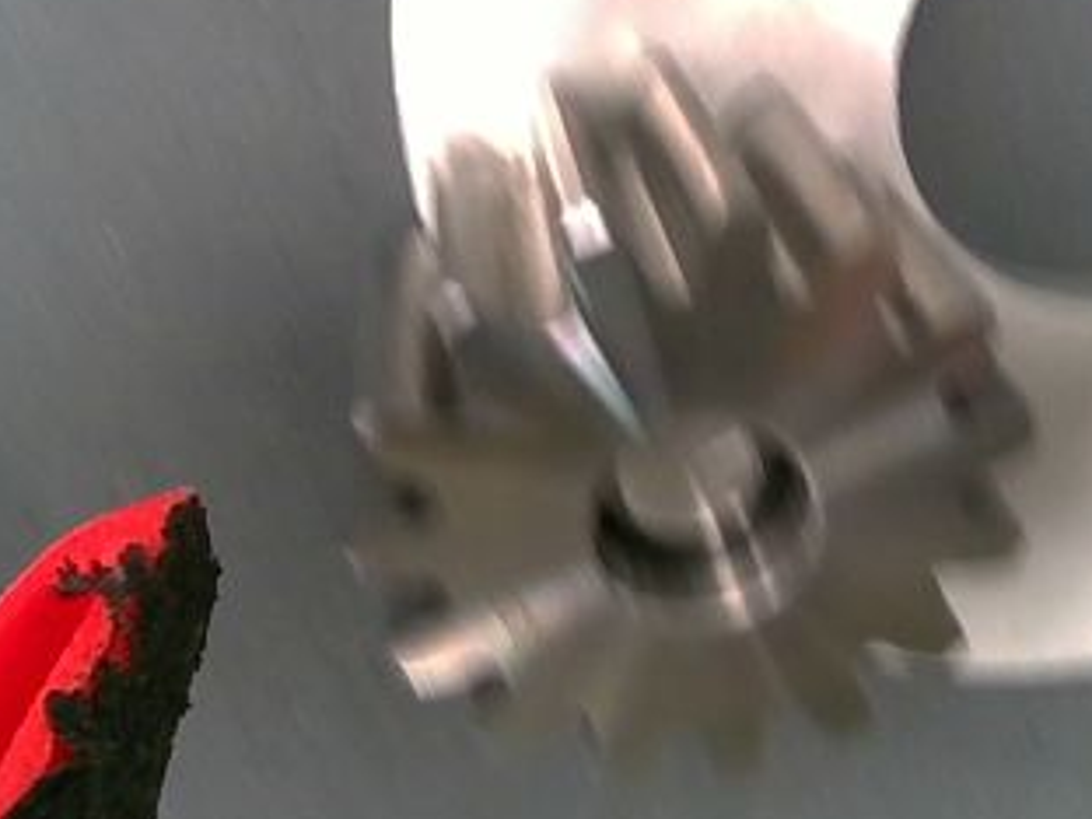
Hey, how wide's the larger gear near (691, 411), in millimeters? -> 48 millimetres.
